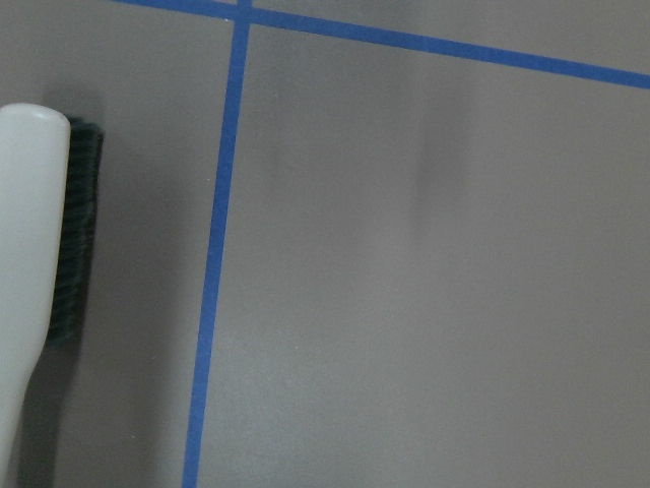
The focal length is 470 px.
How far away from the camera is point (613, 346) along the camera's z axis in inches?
13.64

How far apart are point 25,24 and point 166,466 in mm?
300

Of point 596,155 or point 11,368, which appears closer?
point 11,368

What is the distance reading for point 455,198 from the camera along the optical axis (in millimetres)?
326

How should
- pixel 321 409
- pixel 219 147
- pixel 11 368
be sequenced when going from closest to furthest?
pixel 11 368 → pixel 219 147 → pixel 321 409

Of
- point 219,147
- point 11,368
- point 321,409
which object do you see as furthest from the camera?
point 321,409

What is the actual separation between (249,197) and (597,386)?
0.290 metres

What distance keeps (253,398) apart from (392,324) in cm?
10.9

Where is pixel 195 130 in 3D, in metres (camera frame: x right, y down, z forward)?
(-0.085, -0.073, 0.306)

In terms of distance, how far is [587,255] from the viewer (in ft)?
1.111

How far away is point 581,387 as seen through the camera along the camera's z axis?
347 millimetres

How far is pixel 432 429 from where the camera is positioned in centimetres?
33.8

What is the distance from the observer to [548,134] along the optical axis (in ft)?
1.079

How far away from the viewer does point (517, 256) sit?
334mm

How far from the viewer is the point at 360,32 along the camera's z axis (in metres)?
0.311

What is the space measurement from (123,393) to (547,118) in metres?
0.347

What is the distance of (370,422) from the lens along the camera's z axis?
0.333 m

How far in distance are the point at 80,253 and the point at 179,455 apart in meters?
0.151

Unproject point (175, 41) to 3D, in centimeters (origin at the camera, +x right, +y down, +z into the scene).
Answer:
(-9.7, -12.9, 30.0)

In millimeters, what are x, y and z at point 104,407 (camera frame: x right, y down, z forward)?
(-149, 110, 314)

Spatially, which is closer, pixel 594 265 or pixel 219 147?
pixel 219 147

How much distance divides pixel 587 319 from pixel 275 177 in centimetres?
24.8

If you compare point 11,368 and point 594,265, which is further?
point 594,265
